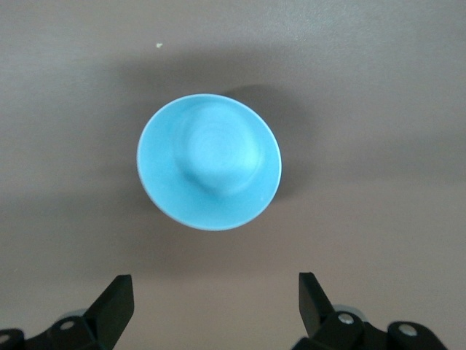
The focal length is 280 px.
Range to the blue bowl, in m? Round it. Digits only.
0.27

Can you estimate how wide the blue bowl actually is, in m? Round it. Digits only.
0.12

